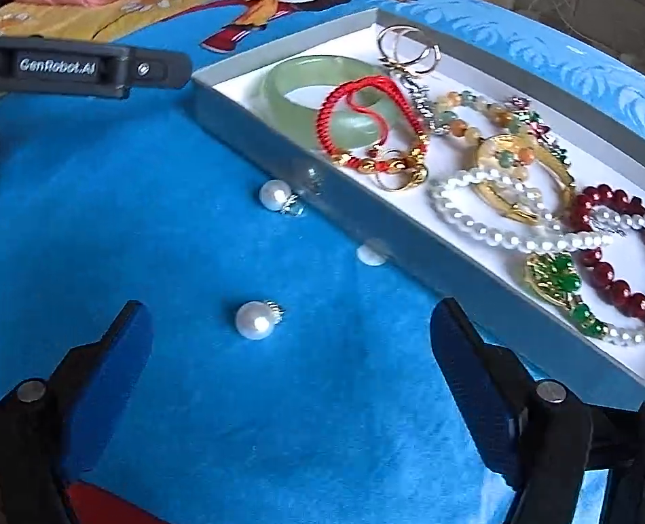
Input: Say how much deeper point (481, 57) sits than point (468, 498).
Output: 13.1 cm.
Input: Tell me the distance from the viewpoint to point (31, 142).
Output: 20.6 cm.
Input: What is the depth value of point (308, 81)?
Output: 24.4 cm.
Input: does point (138, 112) sit closer to the lens than point (46, 286) does
Return a boolean.
Output: False
Input: quick q: point (42, 410) under 10 cm from the cam? Return a boolean.
Output: True
